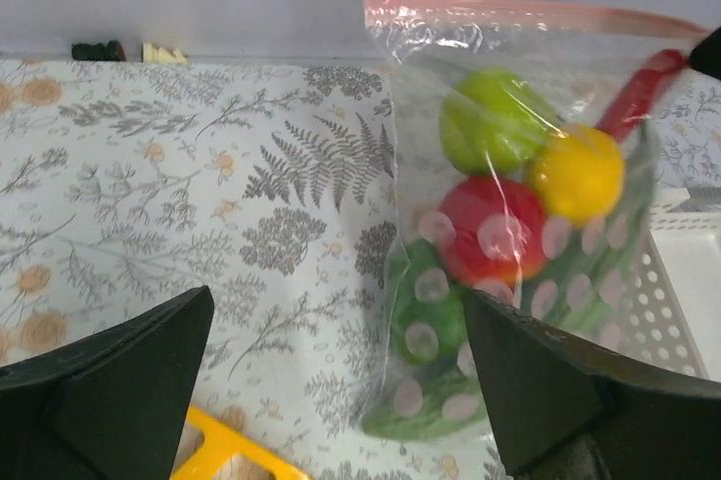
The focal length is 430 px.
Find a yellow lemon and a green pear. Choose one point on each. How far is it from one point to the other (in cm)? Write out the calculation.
Yellow lemon: pixel (575, 174), depth ≈ 27.0 cm
Green pear: pixel (498, 117), depth ≈ 27.3 cm
Gap across the image ≈ 6.0 cm
Depth gap = 27.3 - 27.0 = 0.3 cm
Distance = √(gap across the image² + depth gap²) = √(6.0² + 0.3²) = 6.0 cm
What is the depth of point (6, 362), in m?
0.282
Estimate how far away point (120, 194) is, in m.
0.340
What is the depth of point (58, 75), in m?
0.365
